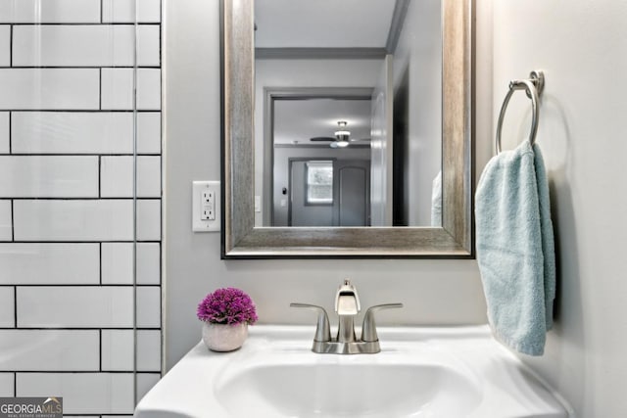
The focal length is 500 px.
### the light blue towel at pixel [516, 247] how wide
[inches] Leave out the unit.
5.4

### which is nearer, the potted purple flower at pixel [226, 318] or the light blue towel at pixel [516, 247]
light blue towel

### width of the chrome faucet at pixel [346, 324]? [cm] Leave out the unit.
19.4

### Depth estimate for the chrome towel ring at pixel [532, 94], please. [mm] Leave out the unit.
915

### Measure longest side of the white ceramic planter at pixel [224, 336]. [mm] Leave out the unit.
93

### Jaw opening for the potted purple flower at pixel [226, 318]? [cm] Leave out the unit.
12.0

